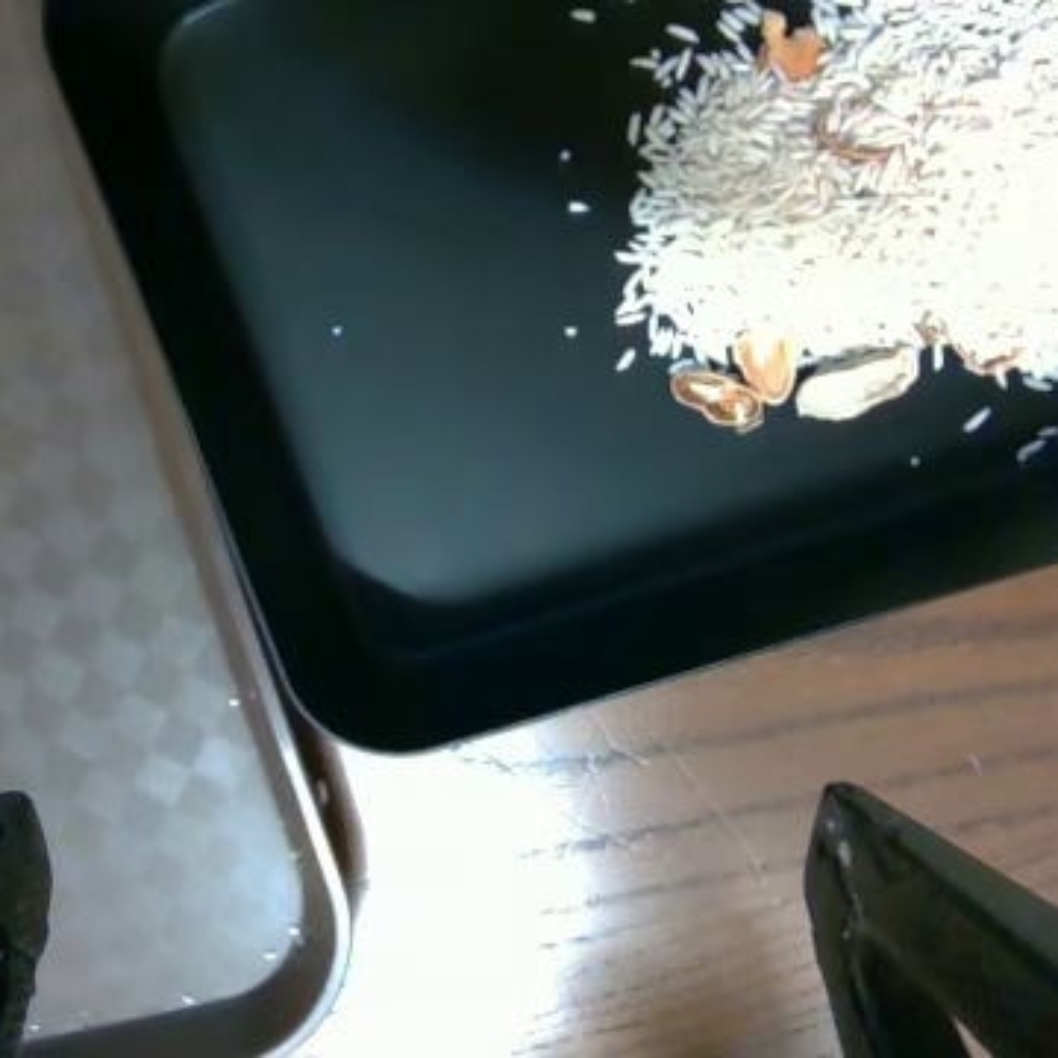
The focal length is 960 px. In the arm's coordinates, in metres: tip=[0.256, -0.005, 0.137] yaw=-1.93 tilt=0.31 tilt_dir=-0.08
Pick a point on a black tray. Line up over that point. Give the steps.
Black tray: pixel (524, 545)
Going straight down, the gripper lands at: (463, 586)
Gap right in the picture: about 0.015 m
Gap up in the picture: about 0.010 m
Picture right, in the arm's axes = (cos(yaw), sin(yaw)) = (cos(-1.93), sin(-1.93)) = (-0.352, -0.936)
Picture up, in the arm's axes = (-sin(yaw), cos(yaw)) = (0.936, -0.352)
Move = gap right * picture right + gap up * picture up = 0.015 * (-0.352, -0.936) + 0.010 * (0.936, -0.352) = (0.004, -0.018) m
Target = tip + move = (0.256, -0.005) + (0.004, -0.018) = (0.260, -0.023) m
Length of the move = sqrt(0.004^2 + (-0.018)^2) = 0.018 m
Already lined up (within 0.02 m)? 0.018 < 0.02, so yes
